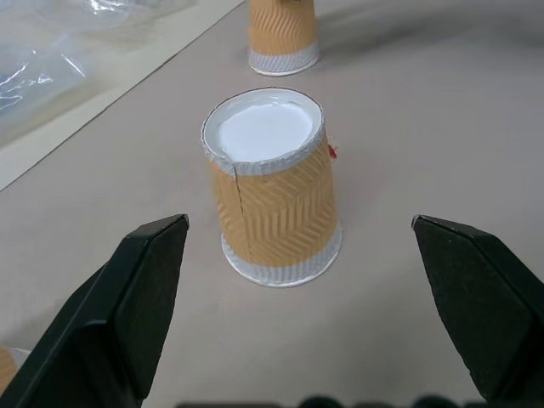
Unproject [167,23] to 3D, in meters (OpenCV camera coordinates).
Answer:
(-0.138, -0.238, 0.443)

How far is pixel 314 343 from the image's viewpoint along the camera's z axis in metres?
0.172

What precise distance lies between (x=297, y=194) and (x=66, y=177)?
0.221 metres

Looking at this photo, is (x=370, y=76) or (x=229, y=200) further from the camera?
(x=370, y=76)

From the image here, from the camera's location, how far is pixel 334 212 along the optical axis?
19.0cm

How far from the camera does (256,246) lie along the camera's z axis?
0.177 m

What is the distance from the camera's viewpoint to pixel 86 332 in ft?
0.188

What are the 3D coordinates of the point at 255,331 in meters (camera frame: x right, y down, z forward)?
(-0.009, 0.069, 0.181)

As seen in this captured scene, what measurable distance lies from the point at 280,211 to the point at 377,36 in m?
0.282

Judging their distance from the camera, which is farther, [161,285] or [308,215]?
[308,215]

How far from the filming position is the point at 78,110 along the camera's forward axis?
0.335m

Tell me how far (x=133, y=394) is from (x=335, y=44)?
0.366 metres

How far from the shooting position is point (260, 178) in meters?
0.147

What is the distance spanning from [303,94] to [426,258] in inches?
3.81

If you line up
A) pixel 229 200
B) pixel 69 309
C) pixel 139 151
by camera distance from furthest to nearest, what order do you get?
pixel 139 151, pixel 229 200, pixel 69 309

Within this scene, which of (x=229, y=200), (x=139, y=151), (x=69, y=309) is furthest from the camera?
(x=139, y=151)

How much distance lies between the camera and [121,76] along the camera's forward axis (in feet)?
1.210

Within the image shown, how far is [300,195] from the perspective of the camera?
0.521ft

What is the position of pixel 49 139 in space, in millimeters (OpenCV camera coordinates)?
(-207, -59, 311)

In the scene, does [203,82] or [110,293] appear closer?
[110,293]

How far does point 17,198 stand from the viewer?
27.1cm

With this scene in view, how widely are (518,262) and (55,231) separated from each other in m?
0.271

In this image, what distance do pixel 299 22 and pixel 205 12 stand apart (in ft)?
0.664
